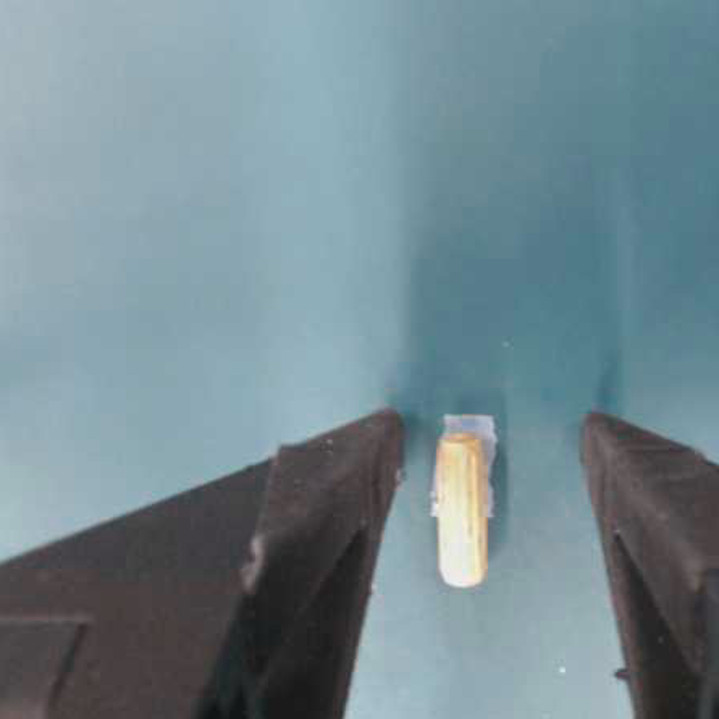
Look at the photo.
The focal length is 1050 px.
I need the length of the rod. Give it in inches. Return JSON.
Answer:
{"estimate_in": 1.0}
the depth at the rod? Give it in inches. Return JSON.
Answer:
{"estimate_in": 6.9}
